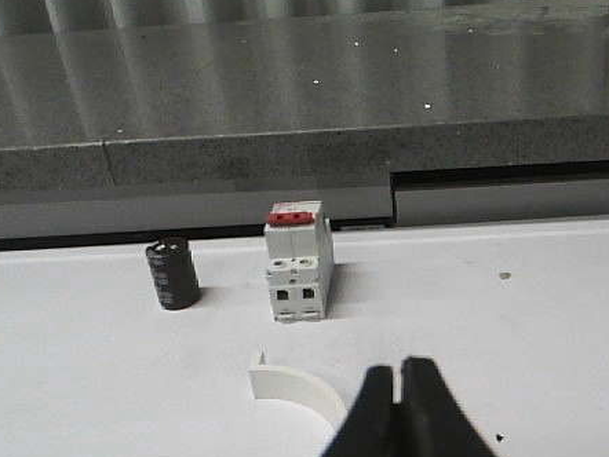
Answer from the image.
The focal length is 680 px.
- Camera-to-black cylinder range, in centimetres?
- 48.4 cm
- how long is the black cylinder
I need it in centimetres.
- 5.3 cm
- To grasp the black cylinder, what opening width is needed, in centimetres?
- 2.8 cm
